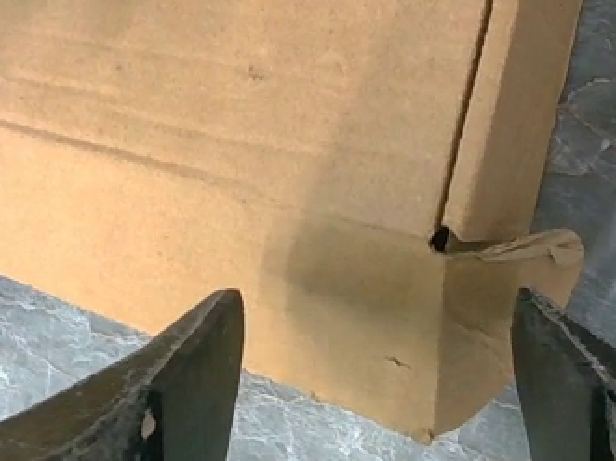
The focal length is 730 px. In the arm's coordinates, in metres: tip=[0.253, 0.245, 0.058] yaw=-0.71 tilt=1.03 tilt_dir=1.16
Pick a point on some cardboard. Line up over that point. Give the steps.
Cardboard: at (267, 71)
Spot straight below the gripper: (374, 309)
Offset right in the image ≈ -0.021 m
Offset up in the image ≈ 0.051 m
Image right, in the arm's axes = (cos(yaw), sin(yaw)) = (cos(-0.71), sin(-0.71)) = (0.758, -0.652)
Image up, in the arm's axes = (-sin(yaw), cos(yaw)) = (0.652, 0.758)
Move = offset right * image right + offset up * image up = -0.021 * (0.758, -0.652) + 0.051 * (0.652, 0.758) = (0.017, 0.052) m
Goal = tip + move = (0.253, 0.245) + (0.017, 0.052) = (0.270, 0.297) m
Length of the move = sqrt(0.017^2 + 0.052^2) = 0.055 m
Lined up before the move (within 0.02 m)? 0.055 >= 0.02, so no
